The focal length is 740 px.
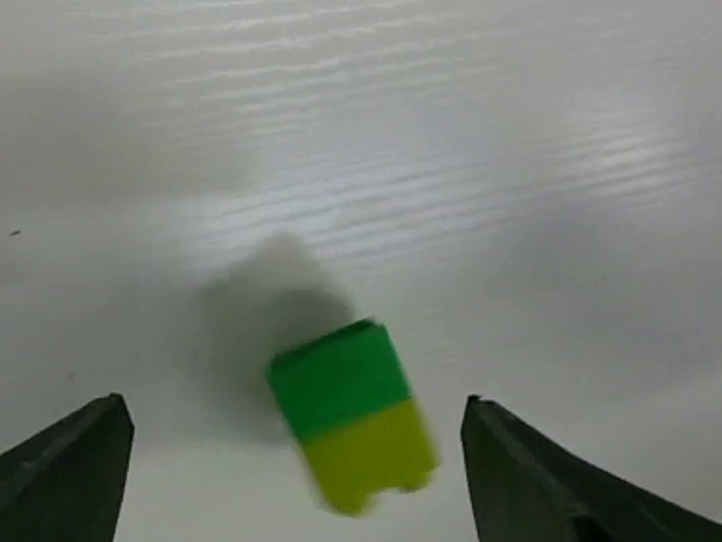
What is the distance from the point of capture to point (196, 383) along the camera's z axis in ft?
0.659

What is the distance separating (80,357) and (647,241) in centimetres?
18.7

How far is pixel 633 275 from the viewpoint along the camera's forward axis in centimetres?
26.4

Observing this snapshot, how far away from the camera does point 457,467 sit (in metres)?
0.265

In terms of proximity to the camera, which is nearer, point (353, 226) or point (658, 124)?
point (353, 226)

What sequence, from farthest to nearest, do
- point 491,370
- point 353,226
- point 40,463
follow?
point 491,370
point 353,226
point 40,463

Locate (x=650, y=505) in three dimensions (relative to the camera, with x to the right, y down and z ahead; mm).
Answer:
(35, 29, 90)

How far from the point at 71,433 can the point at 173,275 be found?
0.230 feet

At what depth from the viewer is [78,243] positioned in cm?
17.0

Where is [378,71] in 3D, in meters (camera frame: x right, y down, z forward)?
(0.004, -0.049, 0.187)

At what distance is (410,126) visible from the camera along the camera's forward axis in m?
0.198

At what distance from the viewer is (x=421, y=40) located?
18.9 cm

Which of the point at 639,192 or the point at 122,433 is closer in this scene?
the point at 122,433

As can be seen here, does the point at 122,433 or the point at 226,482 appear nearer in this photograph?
the point at 122,433

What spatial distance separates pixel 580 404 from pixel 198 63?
191mm

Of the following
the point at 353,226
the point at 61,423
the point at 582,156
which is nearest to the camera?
the point at 61,423

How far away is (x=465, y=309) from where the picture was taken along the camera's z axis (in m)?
0.234

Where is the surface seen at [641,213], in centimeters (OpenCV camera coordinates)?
(9.3, -1.9, 25.1)

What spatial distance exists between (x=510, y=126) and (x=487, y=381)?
88 mm

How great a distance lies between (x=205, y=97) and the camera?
0.170 m

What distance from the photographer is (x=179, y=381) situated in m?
0.198

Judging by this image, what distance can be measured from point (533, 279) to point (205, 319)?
0.108m

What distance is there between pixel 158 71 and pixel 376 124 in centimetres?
5.7
